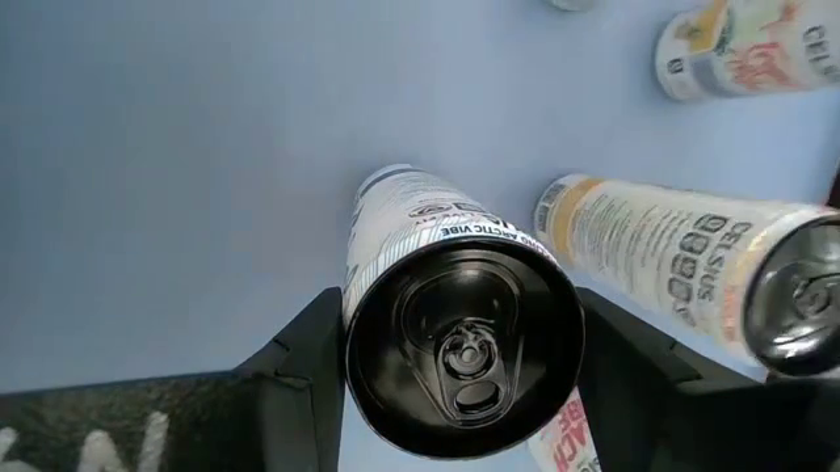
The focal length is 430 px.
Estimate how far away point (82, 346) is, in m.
0.225
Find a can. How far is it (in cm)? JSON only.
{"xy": [725, 262], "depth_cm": 13.4}
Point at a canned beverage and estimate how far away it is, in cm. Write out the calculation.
Location: (465, 314)
Edge pixels: (344, 304), (582, 325)
Size in pixels = √((582 - 344)² + (325 - 304)²) = 239 px
Actual size ≈ 4.9 cm
Depth = focal length · actual size / size in pixels = 430 · 4.9 / 239 = 8.8 cm
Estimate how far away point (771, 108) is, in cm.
28.5
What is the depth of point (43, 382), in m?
0.226
